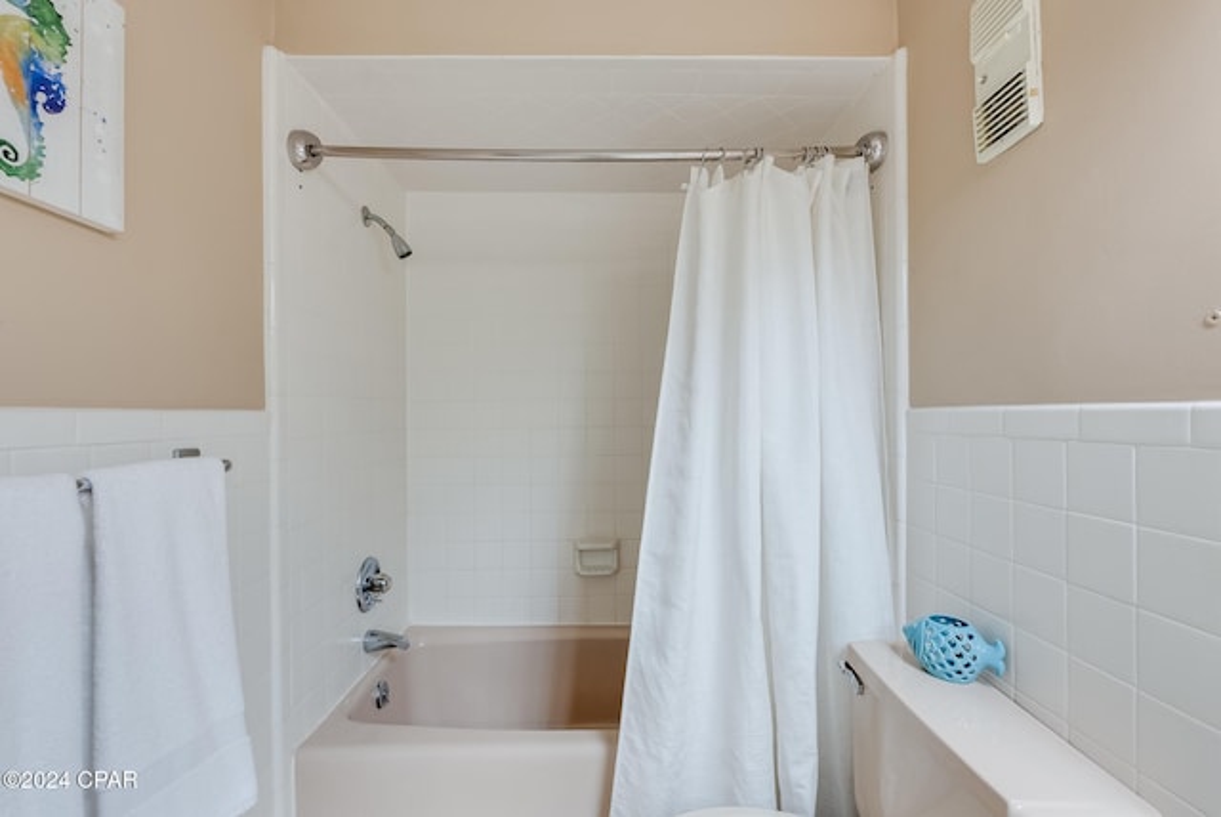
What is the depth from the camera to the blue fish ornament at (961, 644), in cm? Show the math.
Opposite edges: (902, 630), (1005, 671)
Physical size across the view ≈ 19.6 cm
Size in pixels = √((1005 − 902)² + (671 − 630)²) = 111 px
Focal length ≈ 490 px
Depth = focal length × physical size / size in pixels = 490 × 19.6 / 111 = 86.5 cm
